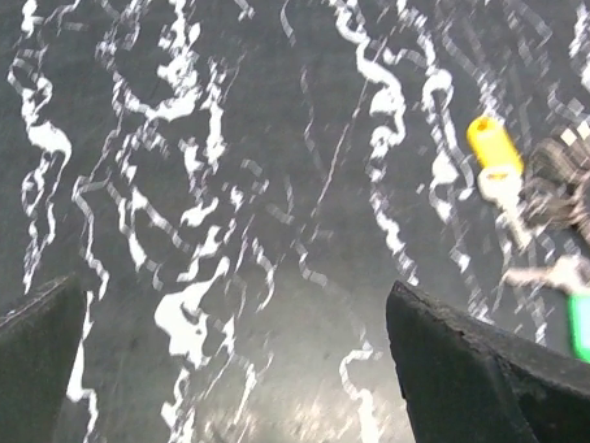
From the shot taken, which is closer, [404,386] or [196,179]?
[404,386]

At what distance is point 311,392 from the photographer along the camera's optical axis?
0.25m

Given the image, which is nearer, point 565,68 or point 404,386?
point 404,386

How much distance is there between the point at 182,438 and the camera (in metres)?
0.23

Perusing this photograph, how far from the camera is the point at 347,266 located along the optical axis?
28.8 centimetres

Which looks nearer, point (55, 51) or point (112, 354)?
point (112, 354)

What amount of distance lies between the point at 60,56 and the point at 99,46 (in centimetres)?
2.7

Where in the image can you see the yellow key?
(493, 147)

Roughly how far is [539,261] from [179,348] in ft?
0.70

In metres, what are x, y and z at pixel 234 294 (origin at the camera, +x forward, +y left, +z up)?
(0.268, 0.032, -0.039)

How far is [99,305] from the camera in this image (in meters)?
0.25

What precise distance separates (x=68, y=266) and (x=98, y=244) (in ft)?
0.06

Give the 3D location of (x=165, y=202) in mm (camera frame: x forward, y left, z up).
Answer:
(286, 74, 11)

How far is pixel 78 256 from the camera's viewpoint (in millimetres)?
261

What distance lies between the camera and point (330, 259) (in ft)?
0.95

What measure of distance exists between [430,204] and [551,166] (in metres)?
0.09

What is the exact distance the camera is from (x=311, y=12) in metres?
0.38

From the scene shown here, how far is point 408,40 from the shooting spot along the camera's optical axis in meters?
0.38
